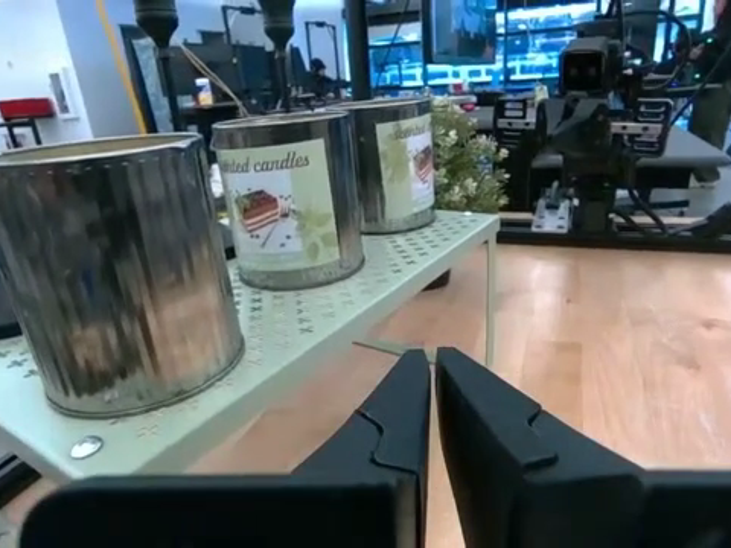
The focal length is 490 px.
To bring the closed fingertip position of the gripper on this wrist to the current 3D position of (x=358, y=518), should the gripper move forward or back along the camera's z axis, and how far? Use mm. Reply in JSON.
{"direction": "back", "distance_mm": 74}

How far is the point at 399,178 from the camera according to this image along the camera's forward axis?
34.2 cm

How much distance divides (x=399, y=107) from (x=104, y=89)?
18.321ft

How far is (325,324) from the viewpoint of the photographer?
0.226 meters

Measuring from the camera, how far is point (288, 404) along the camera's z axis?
0.397 meters

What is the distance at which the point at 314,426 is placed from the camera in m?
0.366

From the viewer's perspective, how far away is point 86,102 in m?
4.925

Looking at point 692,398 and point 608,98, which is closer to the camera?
point 692,398

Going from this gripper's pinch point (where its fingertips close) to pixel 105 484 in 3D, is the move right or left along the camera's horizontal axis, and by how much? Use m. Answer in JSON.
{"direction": "left", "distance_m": 0.032}

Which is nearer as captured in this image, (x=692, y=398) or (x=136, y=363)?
(x=136, y=363)

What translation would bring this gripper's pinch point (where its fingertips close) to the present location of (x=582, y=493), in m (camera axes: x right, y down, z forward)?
(0.006, 0.000, -0.066)

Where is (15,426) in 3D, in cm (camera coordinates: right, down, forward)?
(-11.9, 5.2, 16.9)

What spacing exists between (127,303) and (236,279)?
0.423ft

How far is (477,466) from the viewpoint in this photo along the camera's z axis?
74 millimetres

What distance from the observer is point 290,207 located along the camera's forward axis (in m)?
0.252

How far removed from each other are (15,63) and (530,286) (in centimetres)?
594.6

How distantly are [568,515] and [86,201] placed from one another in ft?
0.491

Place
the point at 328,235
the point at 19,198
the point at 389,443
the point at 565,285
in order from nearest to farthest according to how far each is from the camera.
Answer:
1. the point at 389,443
2. the point at 19,198
3. the point at 328,235
4. the point at 565,285

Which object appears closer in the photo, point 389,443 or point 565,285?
point 389,443

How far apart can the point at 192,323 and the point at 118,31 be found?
4904mm

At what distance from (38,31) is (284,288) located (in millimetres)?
5931

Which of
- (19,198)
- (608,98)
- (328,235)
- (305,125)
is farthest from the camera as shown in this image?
(608,98)

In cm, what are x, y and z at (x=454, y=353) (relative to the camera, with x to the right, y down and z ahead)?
(1.8, 1.6, 10.1)

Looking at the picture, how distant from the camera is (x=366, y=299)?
0.817ft

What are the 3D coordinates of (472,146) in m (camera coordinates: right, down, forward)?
(0.116, -0.137, 0.530)

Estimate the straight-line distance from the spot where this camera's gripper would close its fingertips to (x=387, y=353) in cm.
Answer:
35.1

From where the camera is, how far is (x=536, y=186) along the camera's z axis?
0.986 m
